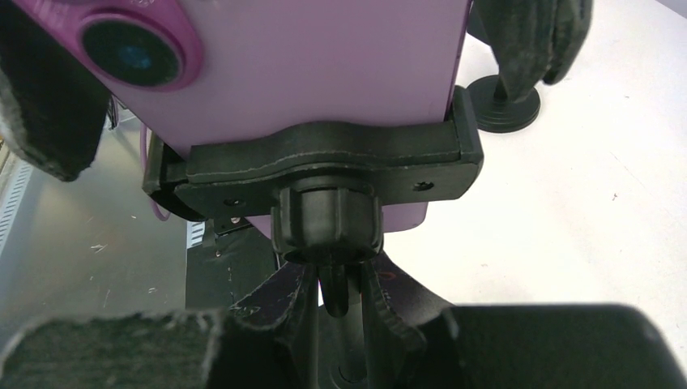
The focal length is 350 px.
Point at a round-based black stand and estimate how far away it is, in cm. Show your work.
Location: (504, 117)
Opposite edges: (498, 76), (514, 131)
Size in the image = √((514 − 498)² + (131 − 76)²) = 57 px
Physical size ≈ 8.7 cm
Distance from the camera = focal length × physical size / size in the image = 350 × 8.7 / 57 = 53.4 cm
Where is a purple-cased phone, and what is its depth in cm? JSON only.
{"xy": [228, 70], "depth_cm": 7.4}
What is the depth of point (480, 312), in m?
0.03
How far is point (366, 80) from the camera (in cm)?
7.8
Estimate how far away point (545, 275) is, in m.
0.39
